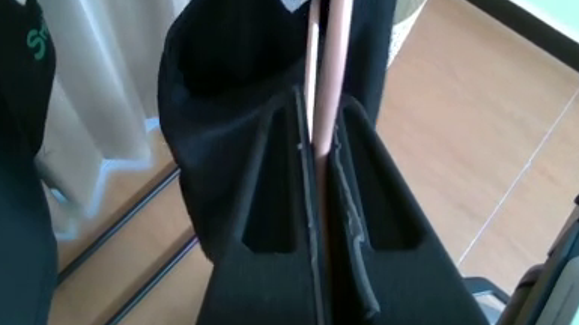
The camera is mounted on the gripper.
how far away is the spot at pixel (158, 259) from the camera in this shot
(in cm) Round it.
The camera is 117 centimeters from the spot at pixel (158, 259).
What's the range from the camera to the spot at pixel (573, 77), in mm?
Somewhere near 1538 millimeters.
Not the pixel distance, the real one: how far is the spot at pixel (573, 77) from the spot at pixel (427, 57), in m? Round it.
Straight line: 0.46 meters.
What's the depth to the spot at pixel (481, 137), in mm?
I'd estimate 1419 millimeters.
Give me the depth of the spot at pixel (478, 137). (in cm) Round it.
That's 142 centimeters.
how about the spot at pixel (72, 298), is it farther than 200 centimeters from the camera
no
